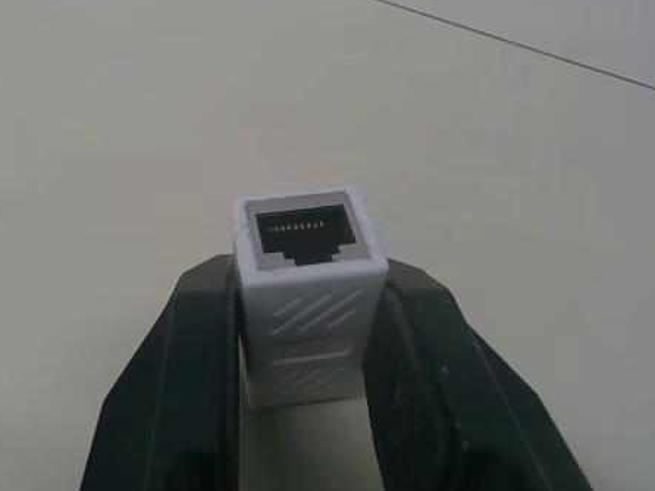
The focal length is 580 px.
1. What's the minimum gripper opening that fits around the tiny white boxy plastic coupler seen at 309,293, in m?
I'd estimate 0.019 meters.
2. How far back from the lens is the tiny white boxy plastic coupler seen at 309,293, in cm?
The tiny white boxy plastic coupler seen at 309,293 sits about 8.1 centimeters away.
